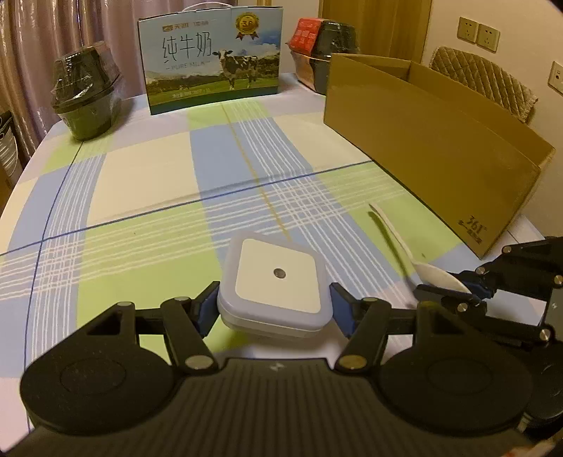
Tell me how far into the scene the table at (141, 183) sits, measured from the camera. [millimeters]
301 mm
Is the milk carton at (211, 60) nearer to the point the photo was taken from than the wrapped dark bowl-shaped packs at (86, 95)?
no
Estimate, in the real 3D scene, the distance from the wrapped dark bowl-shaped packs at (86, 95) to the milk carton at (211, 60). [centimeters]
23.8 cm
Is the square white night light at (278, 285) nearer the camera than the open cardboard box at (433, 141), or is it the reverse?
the square white night light
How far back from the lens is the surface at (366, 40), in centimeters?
66.5 cm
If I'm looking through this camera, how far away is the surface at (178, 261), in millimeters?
226 mm
